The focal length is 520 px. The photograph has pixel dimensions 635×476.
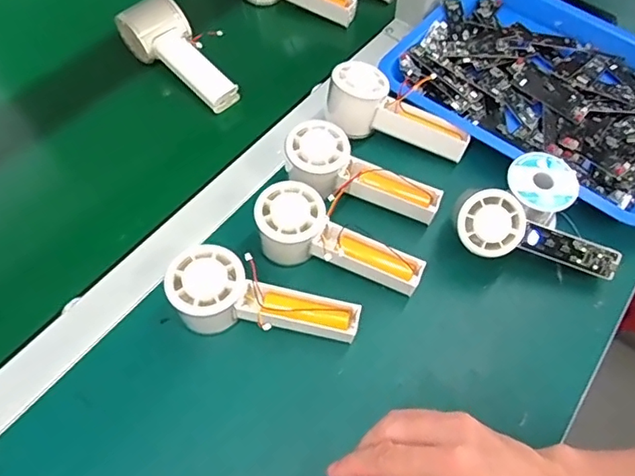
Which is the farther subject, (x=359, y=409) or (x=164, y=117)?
(x=164, y=117)

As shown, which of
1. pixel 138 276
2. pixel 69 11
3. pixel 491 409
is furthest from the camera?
pixel 69 11

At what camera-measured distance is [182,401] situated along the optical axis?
437 millimetres

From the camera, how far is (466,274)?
47.7 centimetres

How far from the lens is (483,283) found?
473 mm

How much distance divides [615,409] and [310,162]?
1151mm

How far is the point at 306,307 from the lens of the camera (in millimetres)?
431

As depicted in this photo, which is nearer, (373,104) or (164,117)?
(373,104)

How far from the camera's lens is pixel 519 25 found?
630 mm

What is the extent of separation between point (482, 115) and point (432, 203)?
140 millimetres

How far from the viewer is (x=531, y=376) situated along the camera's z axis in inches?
17.15

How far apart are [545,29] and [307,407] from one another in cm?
54.3

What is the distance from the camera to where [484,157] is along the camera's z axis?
515 mm

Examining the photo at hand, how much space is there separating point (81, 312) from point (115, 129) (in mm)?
653

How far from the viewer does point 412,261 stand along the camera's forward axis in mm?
448

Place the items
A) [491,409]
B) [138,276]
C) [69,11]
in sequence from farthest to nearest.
[69,11] → [138,276] → [491,409]

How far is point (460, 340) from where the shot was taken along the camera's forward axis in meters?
0.451

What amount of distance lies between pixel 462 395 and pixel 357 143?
0.274 m

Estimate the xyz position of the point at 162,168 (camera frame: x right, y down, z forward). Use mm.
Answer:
(-292, -135, 1057)

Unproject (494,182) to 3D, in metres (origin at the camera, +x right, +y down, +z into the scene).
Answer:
(0.182, -0.058, 0.517)

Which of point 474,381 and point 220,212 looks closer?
point 474,381

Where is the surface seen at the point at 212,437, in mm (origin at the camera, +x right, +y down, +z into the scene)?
(-78, 153, 424)

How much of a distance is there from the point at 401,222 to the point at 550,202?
0.139m
